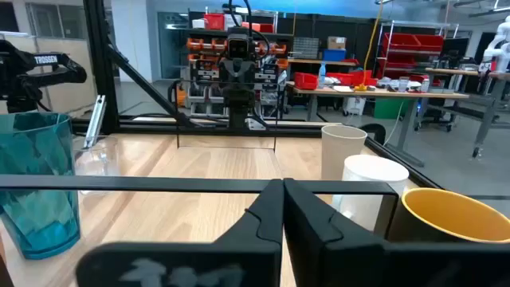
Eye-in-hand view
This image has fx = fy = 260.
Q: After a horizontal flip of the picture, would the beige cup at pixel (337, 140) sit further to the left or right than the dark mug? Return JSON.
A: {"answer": "right"}
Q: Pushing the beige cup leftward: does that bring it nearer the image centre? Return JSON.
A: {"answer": "yes"}
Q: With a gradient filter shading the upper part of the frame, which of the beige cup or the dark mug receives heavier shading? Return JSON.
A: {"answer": "the beige cup"}
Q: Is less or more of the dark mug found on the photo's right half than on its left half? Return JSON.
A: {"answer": "more"}
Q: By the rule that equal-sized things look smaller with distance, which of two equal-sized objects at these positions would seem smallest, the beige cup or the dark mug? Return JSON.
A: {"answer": "the beige cup"}
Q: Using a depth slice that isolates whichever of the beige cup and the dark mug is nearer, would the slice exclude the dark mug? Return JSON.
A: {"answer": "no"}
